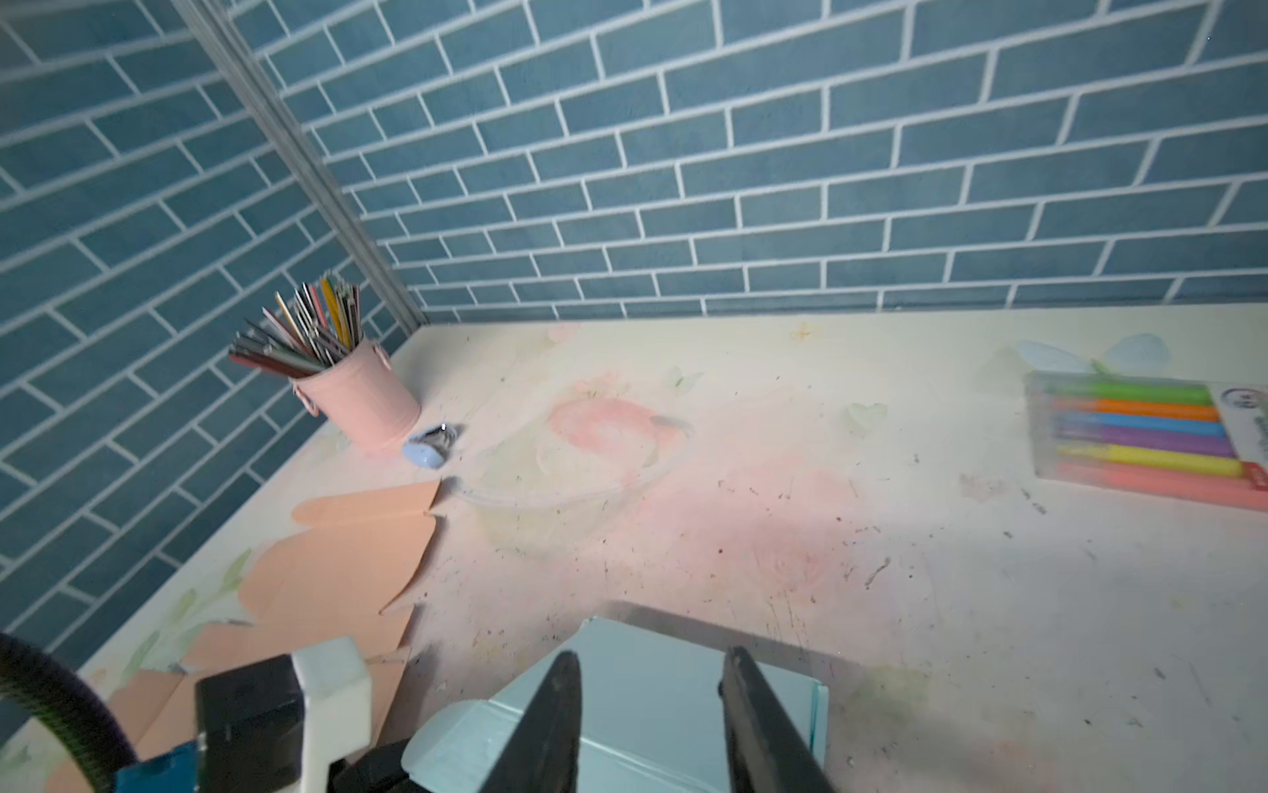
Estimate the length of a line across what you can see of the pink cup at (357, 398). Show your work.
Actual size ≈ 12.2 cm
Edges: (335, 365), (392, 451)
Size in pixels = √((392 - 335)² + (451 - 365)²) = 103 px
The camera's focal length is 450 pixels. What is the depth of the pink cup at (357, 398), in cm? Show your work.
Depth = focal length · actual size / size in pixels = 450 · 12.2 / 103 = 53.3 cm
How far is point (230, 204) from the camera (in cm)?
60.1
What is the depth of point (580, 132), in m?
0.519
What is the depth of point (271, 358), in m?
0.488
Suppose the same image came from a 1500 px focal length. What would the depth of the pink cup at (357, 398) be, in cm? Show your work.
Depth = focal length · actual size / size in pixels = 1500 · 12.2 / 103 = 177.7 cm
